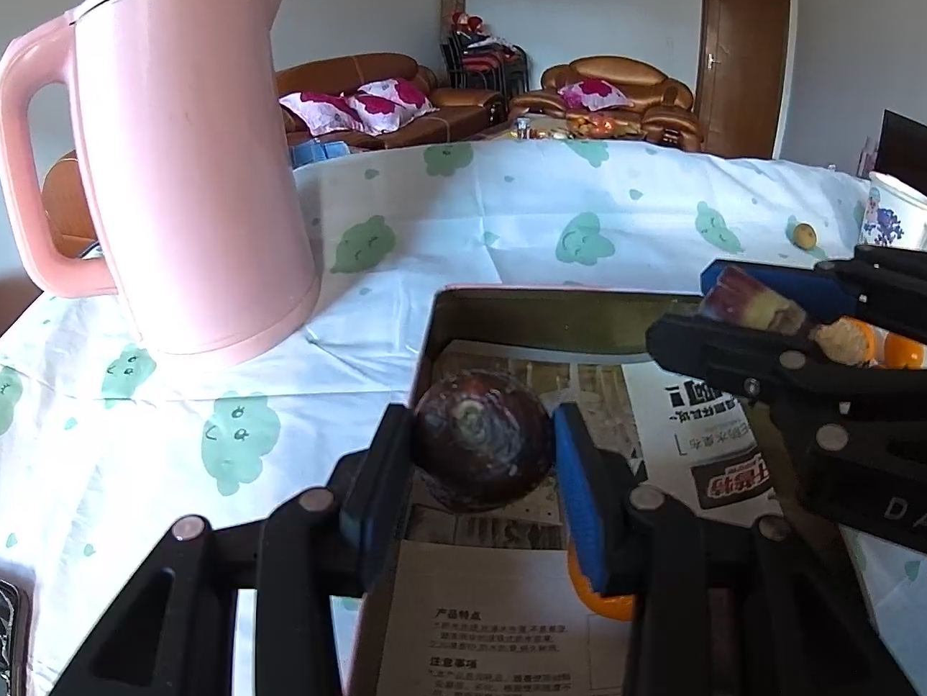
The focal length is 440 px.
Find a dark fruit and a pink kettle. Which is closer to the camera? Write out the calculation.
Dark fruit: pixel (484, 434), depth ~ 11.0 cm
Pink kettle: pixel (164, 67), depth ~ 14.4 cm
Compare the depths: 11.0 < 14.4
Closer: dark fruit
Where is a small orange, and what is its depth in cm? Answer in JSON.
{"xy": [620, 606], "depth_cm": 10.4}
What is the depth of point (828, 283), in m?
0.11
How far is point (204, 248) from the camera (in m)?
0.20
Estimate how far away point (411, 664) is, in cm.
10.6
